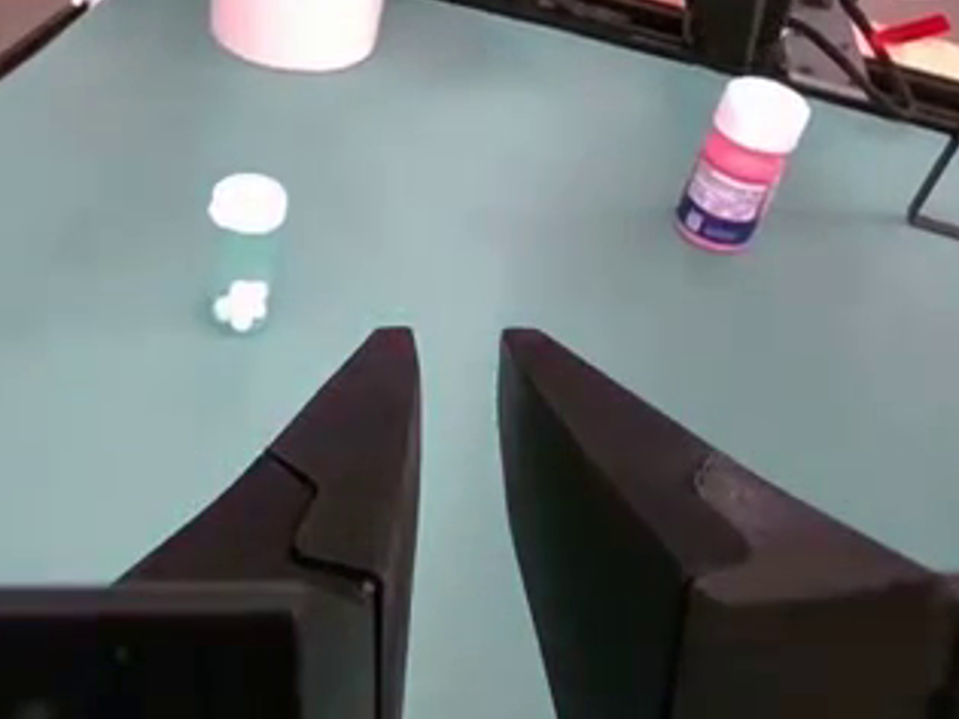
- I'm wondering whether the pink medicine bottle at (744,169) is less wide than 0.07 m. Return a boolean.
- True
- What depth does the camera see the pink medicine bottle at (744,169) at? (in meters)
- Approximately 0.448 m.
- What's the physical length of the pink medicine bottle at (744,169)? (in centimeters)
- Approximately 8.3 cm.
